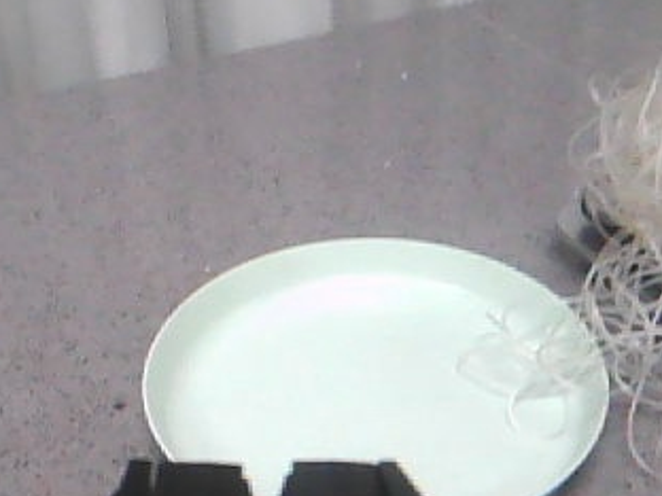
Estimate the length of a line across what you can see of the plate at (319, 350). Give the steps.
Actual size ≈ 18.3 cm
Opposite edges: (145, 371), (607, 400)
Size in pixels = √((607 − 145)² + (400 − 371)²) = 463 px
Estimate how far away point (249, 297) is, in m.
0.48
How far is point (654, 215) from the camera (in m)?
0.43
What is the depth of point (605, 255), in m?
0.46
